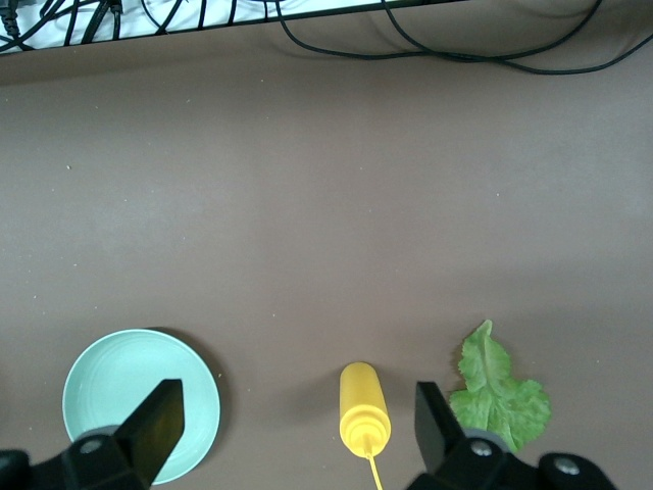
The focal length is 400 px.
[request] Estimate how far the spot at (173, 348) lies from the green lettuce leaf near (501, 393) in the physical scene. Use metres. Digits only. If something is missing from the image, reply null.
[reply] 0.413
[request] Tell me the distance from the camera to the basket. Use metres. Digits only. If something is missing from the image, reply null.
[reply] null
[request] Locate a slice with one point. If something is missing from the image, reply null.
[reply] null
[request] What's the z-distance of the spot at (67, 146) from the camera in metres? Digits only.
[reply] 0.503
